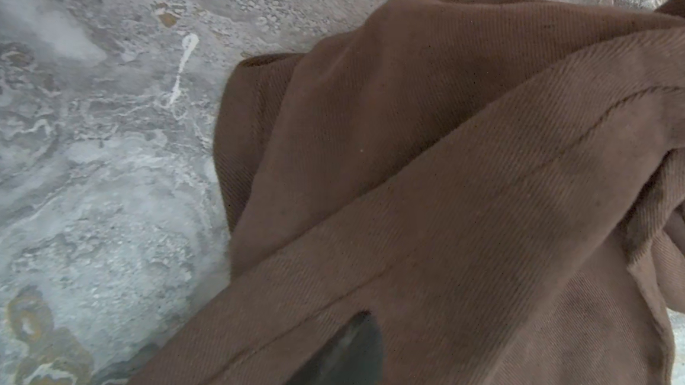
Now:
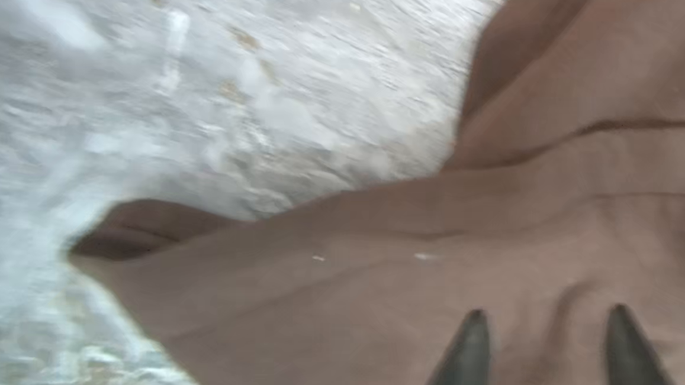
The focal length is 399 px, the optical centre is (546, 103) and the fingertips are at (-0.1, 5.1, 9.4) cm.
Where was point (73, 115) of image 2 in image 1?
[55, 123]
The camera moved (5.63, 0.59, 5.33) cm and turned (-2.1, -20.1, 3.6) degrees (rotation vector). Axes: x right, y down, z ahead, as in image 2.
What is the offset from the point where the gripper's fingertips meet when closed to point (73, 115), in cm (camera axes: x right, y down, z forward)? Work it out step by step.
In image 1: (55, 123)
Lens distortion: small
Without the rotation = (55, 123) rotated by (2.1, 20.1, -3.6) degrees = (310, 124)
Disparity in x = 310 − 73 = 237 px
Pixels from centre = 310 − 546 = -236 px
Depth = (focal length × move right − pixels from centre × move ahead) / disparity = (399 × 5.63 − (-236) × 5.33) / 237 = (2246.37 − (-1257.88)) / 237 = 3504.25 / 237 = 14.8 cm
Right of the camera = (x − centre x) × depth / focal length = (73 − 546) × 14.8 / 399 = -17.5 cm
Down from the camera = (y − centre y) × depth / focal length = (115 − 103) × 14.8 / 399 = 0.4 cm
Offset = (right, down, depth) − fingertips = (-17.5, 0.4, 14.8) − (-0.1, 5.1, 9.4) = (-17.4, -4.7, 5.4) cm
Between the fingers? no
